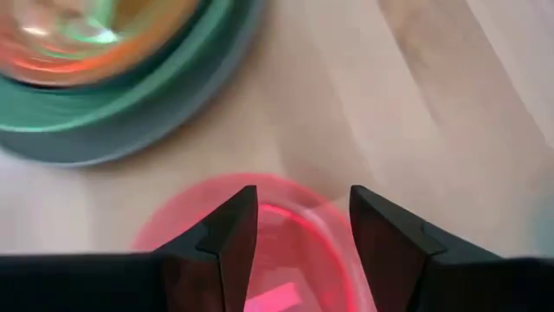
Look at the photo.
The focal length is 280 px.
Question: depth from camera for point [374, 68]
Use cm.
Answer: 18.1 centimetres.

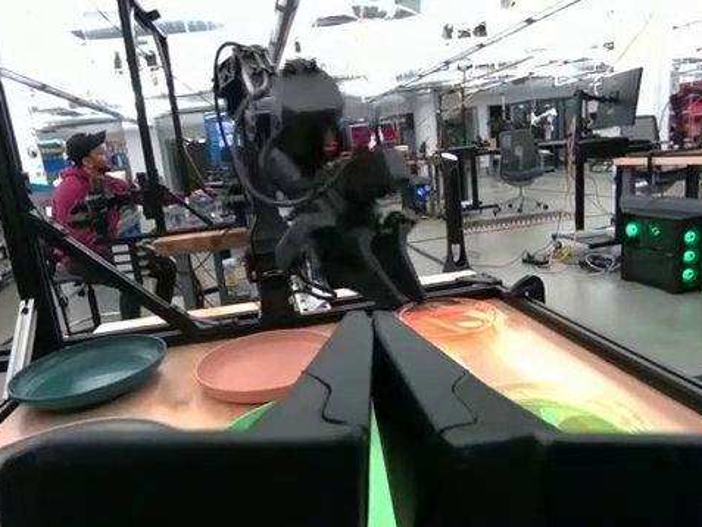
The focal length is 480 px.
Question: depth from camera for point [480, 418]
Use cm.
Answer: 6.2 centimetres.

